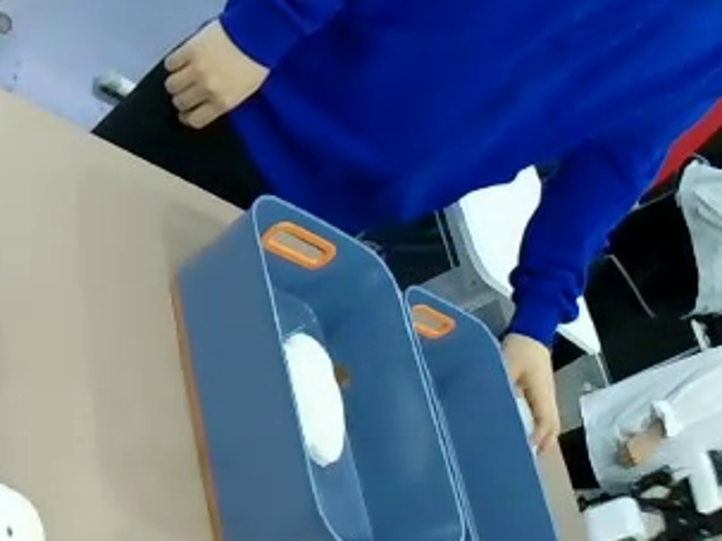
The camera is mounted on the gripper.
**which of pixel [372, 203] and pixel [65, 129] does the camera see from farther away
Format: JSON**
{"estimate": "pixel [372, 203]"}

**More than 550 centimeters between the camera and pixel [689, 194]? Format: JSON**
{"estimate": false}

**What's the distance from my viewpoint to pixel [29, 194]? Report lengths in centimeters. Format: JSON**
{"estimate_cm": 58.9}

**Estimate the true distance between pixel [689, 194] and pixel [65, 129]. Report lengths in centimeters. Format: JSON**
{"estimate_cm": 319.0}

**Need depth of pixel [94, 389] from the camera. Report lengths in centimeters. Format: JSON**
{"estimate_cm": 55.1}

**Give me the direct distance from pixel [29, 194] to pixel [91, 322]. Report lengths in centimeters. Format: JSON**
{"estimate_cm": 10.5}

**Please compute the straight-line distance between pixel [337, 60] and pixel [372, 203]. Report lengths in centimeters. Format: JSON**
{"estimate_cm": 17.7}

